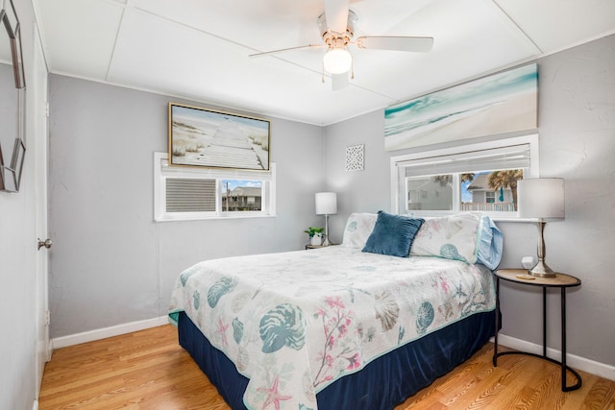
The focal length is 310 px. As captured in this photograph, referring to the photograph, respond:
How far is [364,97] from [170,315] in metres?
2.82

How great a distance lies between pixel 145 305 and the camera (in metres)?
3.09

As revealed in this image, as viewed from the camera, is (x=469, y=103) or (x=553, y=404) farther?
(x=469, y=103)

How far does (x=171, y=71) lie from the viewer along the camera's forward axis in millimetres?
2662

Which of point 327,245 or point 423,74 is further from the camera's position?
point 327,245

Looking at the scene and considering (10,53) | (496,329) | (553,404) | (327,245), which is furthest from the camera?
(327,245)

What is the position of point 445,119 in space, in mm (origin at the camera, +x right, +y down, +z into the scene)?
(1346, -835, 3016)

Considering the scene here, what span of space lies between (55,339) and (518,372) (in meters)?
3.70

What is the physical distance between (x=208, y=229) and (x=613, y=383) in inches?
141

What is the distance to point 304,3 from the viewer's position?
1755 millimetres

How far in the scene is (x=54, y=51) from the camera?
2.31 meters

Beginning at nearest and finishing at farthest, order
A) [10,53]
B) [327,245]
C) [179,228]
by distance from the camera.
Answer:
1. [10,53]
2. [179,228]
3. [327,245]

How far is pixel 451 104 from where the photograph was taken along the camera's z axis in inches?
116

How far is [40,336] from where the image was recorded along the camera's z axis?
2066mm

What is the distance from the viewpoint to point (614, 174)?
2.10m

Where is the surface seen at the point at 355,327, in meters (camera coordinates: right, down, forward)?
(0.24, 0.63, 1.59)

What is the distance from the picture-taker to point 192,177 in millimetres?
3389

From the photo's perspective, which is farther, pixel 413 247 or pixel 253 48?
pixel 413 247

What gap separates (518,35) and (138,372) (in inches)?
141

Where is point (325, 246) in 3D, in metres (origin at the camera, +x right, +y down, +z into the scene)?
(0.23, 0.53, 3.94)

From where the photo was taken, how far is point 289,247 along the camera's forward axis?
412 centimetres

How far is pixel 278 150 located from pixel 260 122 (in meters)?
0.42

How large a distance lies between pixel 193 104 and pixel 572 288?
150 inches
